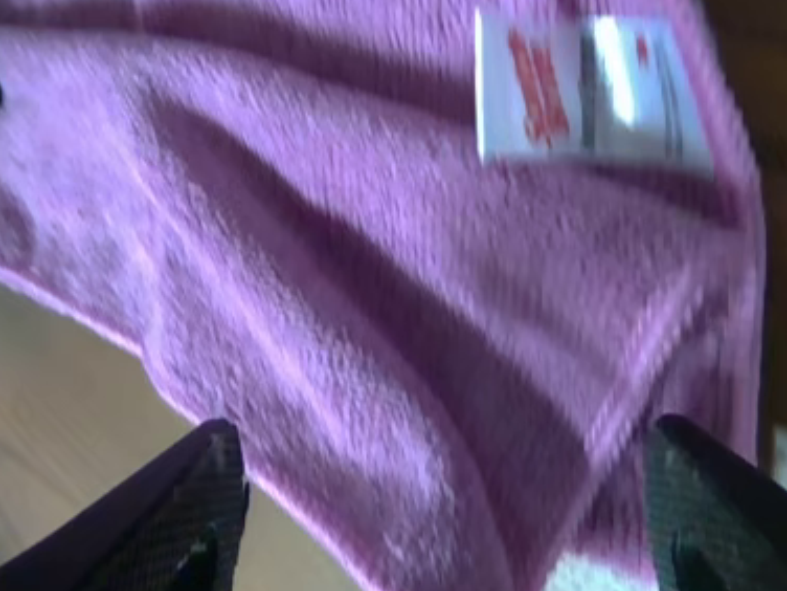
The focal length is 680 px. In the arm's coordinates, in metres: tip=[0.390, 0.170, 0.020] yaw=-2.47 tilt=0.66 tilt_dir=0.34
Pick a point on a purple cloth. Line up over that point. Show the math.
Purple cloth: pixel (438, 317)
Spot straight below the gripper: (522, 402)
Gap right in the picture: about -0.017 m
Gap up in the picture: about 0.011 m
Picture right, in the arm's axes = (cos(yaw), sin(yaw)) = (cos(-2.47), sin(-2.47)) = (-0.783, -0.622)
Picture up, in the arm's axes = (-sin(yaw), cos(yaw)) = (0.622, -0.783)
Move = gap right * picture right + gap up * picture up = -0.017 * (-0.783, -0.622) + 0.011 * (0.622, -0.783) = (0.020, 0.002) m
New position = tip + move = (0.390, 0.170) + (0.020, 0.002) = (0.410, 0.172) m
Length of the move = sqrt(0.020^2 + 0.002^2) = 0.02010 m
Lined up before moving (within 0.02 m)? 0.02010 >= 0.02, so no
